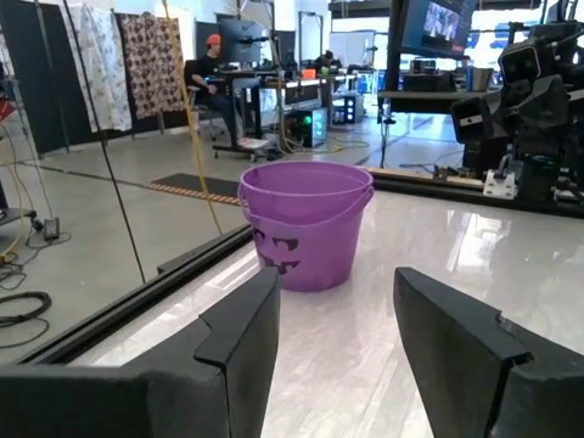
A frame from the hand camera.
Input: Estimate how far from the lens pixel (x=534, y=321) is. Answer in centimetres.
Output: Roughly 35.6 centimetres.
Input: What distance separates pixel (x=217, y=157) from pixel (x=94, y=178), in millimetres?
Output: The distance is about 1308 millimetres.
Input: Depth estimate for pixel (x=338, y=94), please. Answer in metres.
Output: 4.444 metres or so.
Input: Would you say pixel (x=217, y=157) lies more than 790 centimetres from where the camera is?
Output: No
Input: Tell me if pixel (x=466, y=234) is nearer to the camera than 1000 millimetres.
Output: Yes
